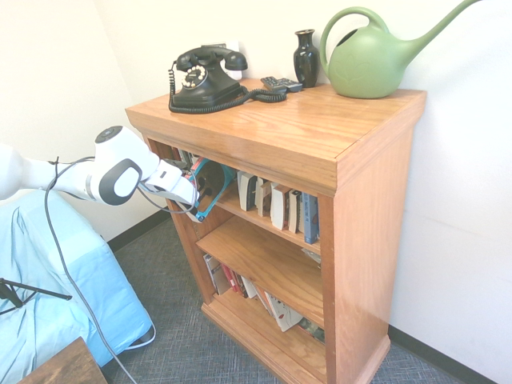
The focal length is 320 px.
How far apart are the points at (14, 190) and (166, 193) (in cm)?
35.1
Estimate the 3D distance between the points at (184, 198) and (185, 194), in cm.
0.9
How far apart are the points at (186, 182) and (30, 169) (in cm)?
32.3
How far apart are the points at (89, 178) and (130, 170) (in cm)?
8.9
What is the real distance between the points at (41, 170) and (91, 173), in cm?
9.5
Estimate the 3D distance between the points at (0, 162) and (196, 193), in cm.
40.8
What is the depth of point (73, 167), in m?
0.72
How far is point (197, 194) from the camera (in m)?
0.82
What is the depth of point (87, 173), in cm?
70.0
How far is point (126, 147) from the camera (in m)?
0.70
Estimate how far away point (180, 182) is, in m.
0.79
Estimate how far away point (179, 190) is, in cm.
78.3
